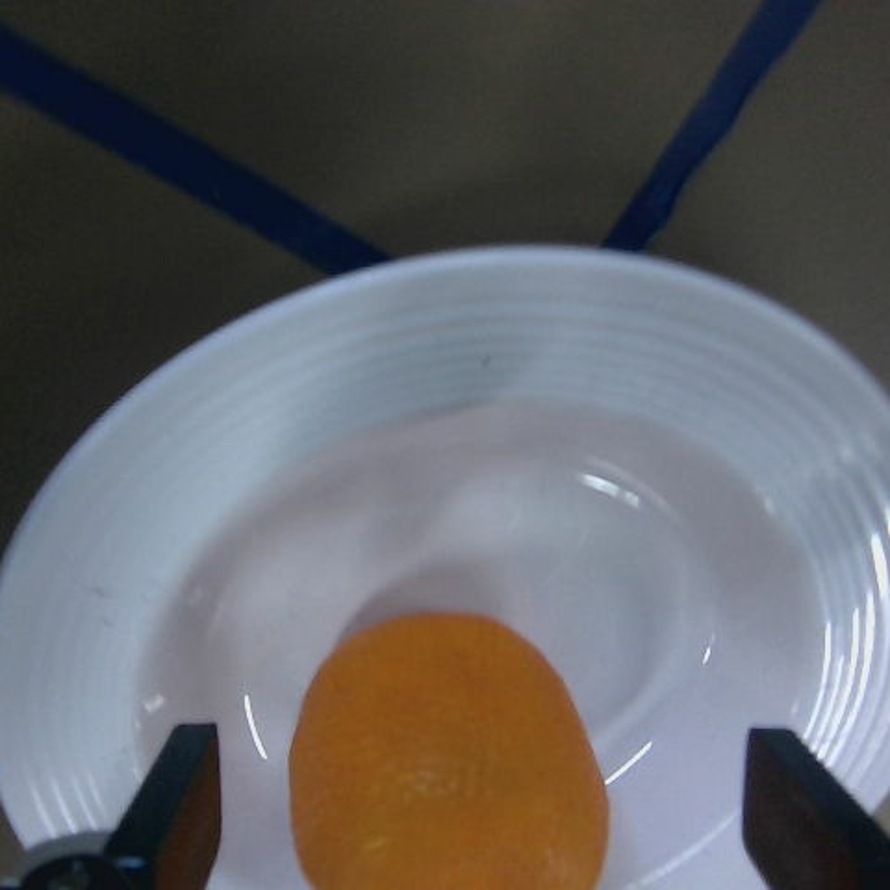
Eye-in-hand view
From the current fingertip position, the round white plate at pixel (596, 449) is reached by moving 3.3 centimeters to the right, 5.2 centimeters up and 4.8 centimeters forward.
Looking down the gripper's axis, the fingertips are behind the orange by 2.7 centimeters.
Centering the claw on the orange means moving it 0.4 centimeters to the left and 1.6 centimeters down.
